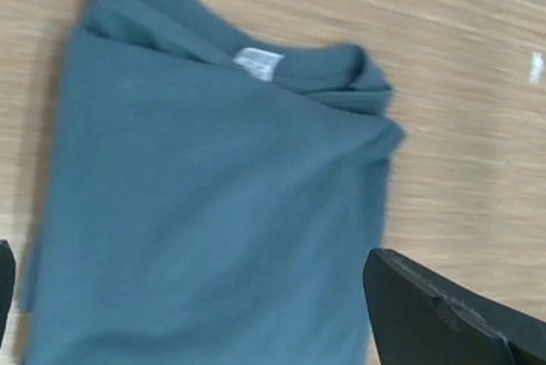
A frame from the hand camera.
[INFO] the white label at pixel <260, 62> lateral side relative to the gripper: Right
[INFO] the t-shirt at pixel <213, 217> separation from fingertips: 21 cm
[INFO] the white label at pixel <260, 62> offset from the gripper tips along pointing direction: 23 cm
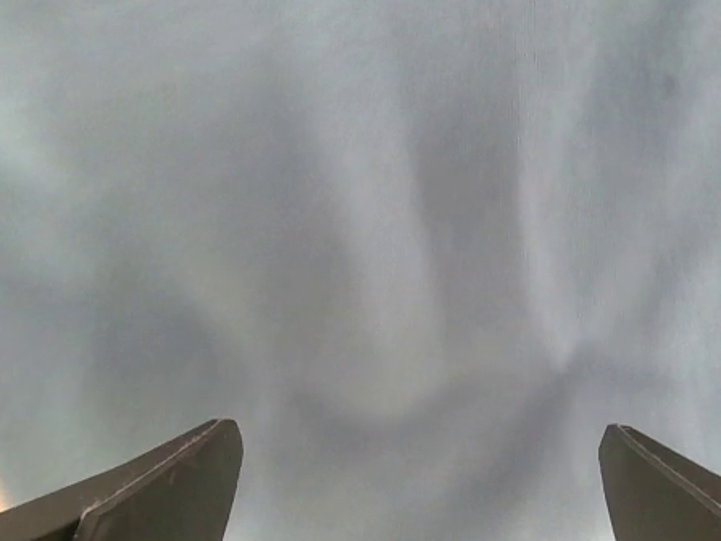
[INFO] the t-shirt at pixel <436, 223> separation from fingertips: 6 cm
